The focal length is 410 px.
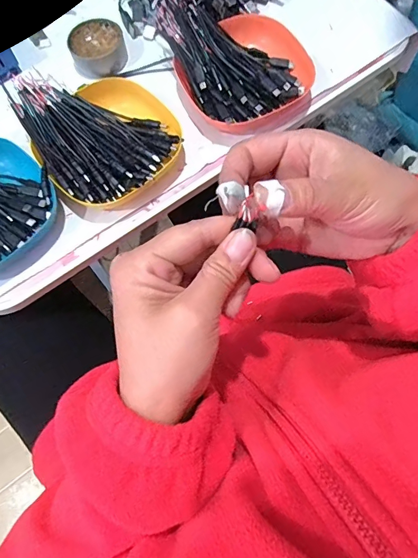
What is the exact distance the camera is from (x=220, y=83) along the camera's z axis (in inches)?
16.77

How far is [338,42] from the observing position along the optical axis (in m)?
0.48

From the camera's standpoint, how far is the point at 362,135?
815 mm

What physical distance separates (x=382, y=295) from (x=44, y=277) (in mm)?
305

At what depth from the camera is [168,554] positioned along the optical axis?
0.21m

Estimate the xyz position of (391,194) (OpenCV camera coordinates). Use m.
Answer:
(0.108, -0.050, 0.240)

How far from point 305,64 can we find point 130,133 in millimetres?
205

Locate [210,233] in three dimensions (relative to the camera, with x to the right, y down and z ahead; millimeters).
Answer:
(1, -25, 223)

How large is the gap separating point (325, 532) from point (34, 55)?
0.56m

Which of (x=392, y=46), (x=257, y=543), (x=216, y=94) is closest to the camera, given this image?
(x=257, y=543)

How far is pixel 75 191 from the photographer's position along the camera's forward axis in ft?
1.30

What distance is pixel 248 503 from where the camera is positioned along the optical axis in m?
0.21

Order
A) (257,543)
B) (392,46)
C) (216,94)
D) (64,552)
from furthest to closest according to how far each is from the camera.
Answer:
(392,46) → (216,94) → (64,552) → (257,543)

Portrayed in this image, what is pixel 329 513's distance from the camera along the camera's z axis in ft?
0.65

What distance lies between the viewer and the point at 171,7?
440 millimetres

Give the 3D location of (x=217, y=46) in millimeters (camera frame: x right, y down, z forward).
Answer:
(9, -251, 440)

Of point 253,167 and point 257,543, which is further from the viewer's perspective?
point 253,167

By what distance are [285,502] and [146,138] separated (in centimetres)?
35.3

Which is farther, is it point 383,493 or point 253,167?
point 253,167

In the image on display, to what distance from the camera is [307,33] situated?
0.50 meters

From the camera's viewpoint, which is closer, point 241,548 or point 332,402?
point 241,548

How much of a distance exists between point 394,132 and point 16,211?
715 mm

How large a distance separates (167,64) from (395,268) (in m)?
0.37
